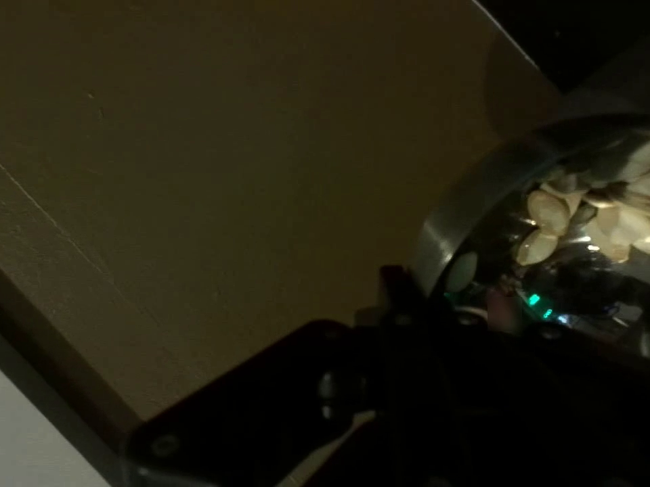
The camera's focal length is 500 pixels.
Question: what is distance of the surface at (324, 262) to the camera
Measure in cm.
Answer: 45.5

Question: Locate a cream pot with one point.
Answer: Not in this picture.

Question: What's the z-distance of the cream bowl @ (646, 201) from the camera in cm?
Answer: No cream bowl in view.

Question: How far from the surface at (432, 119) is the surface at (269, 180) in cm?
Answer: 16.5

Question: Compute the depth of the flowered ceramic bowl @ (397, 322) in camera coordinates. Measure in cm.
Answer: Not visible.

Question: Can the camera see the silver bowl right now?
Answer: Yes.

